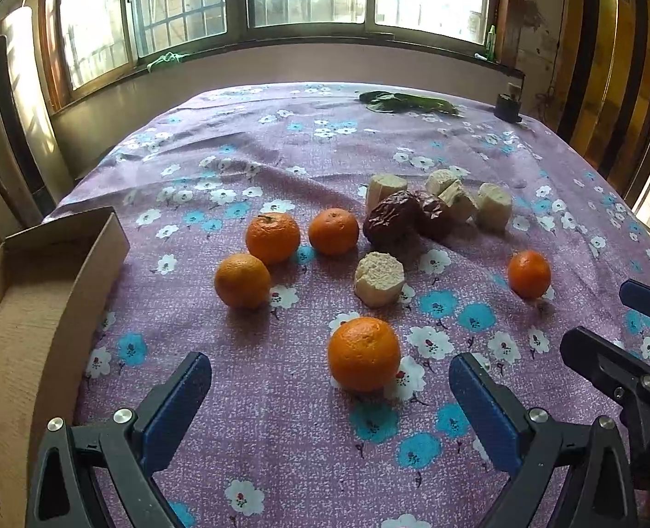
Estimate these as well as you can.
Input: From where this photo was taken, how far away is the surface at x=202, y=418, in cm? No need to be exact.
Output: Somewhere near 12 centimeters.
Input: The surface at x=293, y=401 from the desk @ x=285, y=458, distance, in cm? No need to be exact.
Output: The distance is about 3 centimeters.
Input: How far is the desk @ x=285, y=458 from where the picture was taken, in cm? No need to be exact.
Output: 11 centimeters from the camera.
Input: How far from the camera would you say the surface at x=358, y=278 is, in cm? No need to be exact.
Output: About 17 centimeters from the camera.
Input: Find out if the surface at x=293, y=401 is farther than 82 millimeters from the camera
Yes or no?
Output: yes
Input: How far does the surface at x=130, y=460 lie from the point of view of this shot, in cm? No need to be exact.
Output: Estimated at 4 centimeters.
